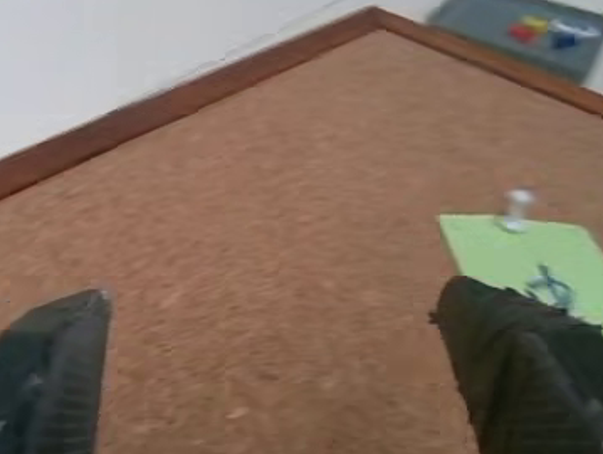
Query: What's the distance from my viewpoint to the spot at pixel (212, 96) in meters? Leave out the unit.
Result: 0.272
Query: What distance is there between the spot at pixel (355, 263) and the spot at pixel (392, 21) in meters? Leave out the unit.
Result: 0.198
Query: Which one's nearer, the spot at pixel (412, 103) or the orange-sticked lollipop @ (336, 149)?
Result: No orange-sticked lollipop in this image
Query: Where in the image can you see a white pushpin?
Result: (516, 204)
